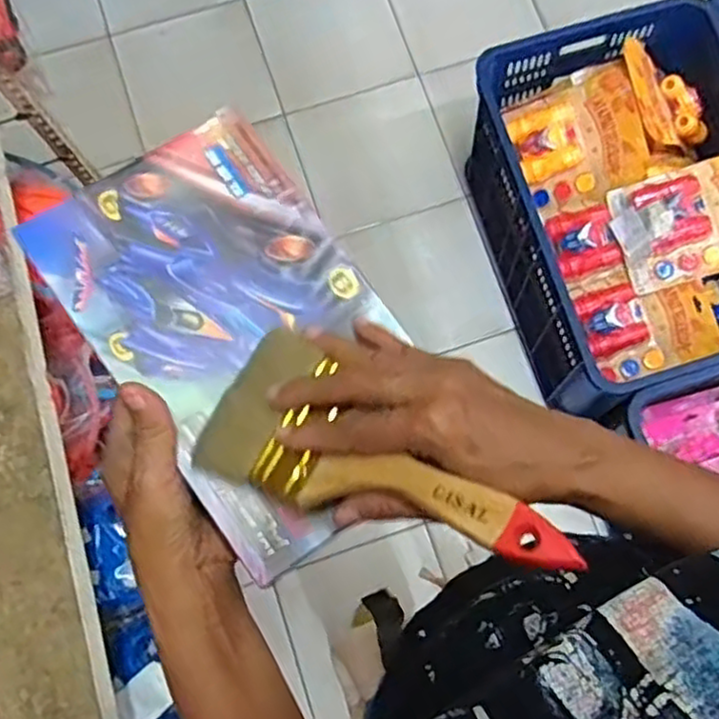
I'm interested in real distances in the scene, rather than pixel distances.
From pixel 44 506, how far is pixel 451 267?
95.2 cm

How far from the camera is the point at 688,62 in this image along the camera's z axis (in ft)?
3.993

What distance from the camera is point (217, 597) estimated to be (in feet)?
1.200

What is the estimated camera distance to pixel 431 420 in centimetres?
30.8

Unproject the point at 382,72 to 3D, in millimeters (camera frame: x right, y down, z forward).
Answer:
(53, -607, 1548)

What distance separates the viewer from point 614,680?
25.4cm

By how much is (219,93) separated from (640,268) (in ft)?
3.082

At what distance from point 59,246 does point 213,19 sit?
55.17 inches

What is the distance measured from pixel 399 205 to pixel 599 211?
445 mm

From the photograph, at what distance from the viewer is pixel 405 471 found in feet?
1.049

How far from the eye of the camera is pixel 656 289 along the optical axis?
1137mm

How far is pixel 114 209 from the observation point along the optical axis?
40.0 cm

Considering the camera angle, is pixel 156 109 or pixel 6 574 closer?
pixel 6 574

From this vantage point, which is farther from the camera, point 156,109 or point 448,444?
point 156,109

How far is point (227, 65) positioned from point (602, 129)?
82.6 cm

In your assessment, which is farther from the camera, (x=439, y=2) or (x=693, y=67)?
(x=439, y=2)

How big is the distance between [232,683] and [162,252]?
23.0cm

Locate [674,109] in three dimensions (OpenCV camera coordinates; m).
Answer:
(0.541, -0.428, 1.199)

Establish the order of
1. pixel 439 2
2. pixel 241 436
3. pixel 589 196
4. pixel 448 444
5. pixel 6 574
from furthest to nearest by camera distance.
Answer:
pixel 439 2, pixel 589 196, pixel 6 574, pixel 241 436, pixel 448 444

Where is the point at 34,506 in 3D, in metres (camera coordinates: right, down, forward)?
(-0.319, 0.146, 0.721)

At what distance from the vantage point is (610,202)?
1166mm

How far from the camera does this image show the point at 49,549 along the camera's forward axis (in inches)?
28.12

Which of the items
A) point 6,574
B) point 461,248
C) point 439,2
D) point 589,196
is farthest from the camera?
point 439,2
